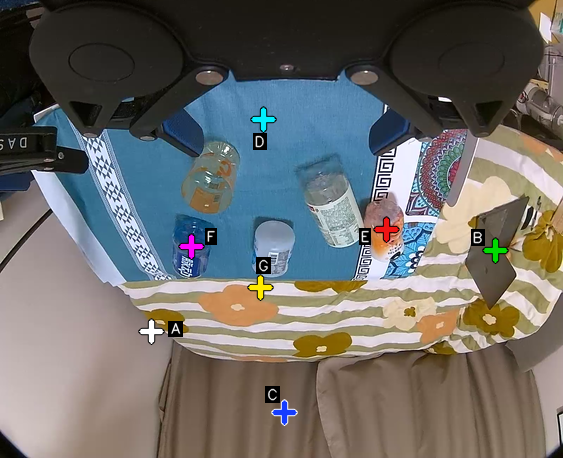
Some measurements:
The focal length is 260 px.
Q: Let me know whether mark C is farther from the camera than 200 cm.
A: nope
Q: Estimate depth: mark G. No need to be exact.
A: about 82 cm
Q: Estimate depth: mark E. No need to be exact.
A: about 34 cm
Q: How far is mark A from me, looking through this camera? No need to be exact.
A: about 118 cm
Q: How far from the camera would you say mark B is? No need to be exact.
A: about 54 cm
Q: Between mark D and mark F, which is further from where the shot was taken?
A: mark F
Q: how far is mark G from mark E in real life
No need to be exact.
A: about 58 cm
